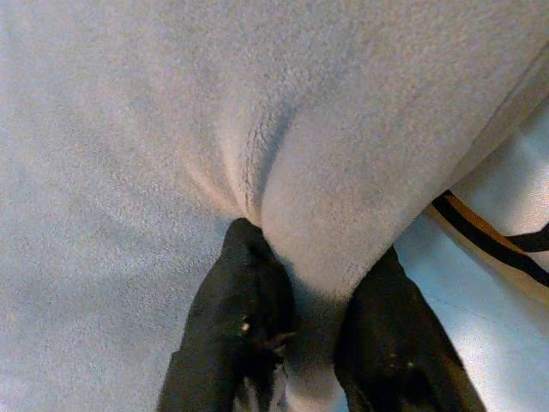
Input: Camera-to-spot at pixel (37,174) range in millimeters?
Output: roughly 112mm
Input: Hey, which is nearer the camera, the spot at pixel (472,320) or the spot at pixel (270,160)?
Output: the spot at pixel (270,160)
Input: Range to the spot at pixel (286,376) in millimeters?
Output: roughly 76mm
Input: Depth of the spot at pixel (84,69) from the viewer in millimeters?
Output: roughly 93mm
